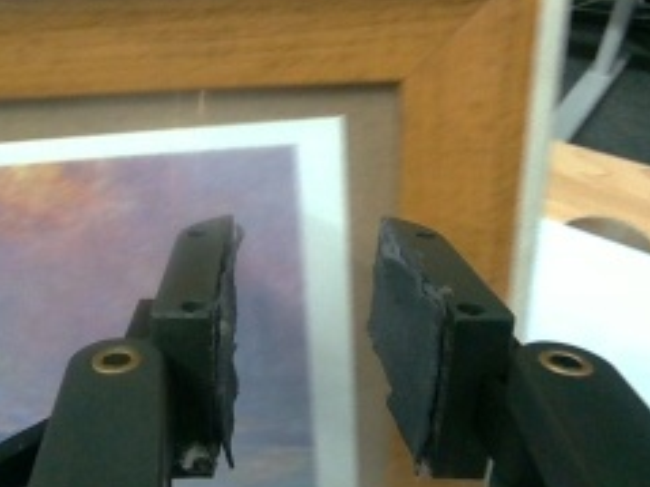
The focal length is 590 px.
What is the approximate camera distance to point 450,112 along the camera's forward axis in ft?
0.38

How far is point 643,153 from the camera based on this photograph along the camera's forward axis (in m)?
1.39

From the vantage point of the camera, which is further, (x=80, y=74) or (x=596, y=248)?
(x=596, y=248)

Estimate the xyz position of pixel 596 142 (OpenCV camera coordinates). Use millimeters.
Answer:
(602, -226, 1413)

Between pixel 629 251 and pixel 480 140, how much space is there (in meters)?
0.23

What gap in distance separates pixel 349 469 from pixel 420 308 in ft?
0.23

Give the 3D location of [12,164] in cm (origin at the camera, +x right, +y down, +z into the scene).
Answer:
(-6.2, -1.6, 10.9)

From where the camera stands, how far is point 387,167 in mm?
104

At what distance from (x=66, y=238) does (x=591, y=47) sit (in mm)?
1799

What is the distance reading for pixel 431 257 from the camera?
9.1 cm

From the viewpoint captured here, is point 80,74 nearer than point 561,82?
Yes

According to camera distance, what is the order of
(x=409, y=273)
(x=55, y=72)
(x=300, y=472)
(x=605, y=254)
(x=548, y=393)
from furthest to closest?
1. (x=605, y=254)
2. (x=300, y=472)
3. (x=55, y=72)
4. (x=409, y=273)
5. (x=548, y=393)

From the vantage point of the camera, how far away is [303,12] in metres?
0.09

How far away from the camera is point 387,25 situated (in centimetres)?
9.3

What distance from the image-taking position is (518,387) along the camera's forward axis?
7.1cm

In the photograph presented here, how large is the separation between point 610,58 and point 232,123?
1.65 metres

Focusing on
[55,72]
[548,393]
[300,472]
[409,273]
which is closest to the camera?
[548,393]

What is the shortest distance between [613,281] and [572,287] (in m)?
0.02

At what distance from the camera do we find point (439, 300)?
0.08m

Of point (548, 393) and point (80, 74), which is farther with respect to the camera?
point (80, 74)

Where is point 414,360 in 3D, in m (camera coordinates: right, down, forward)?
(0.012, 0.016, 0.086)

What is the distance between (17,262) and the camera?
0.13m
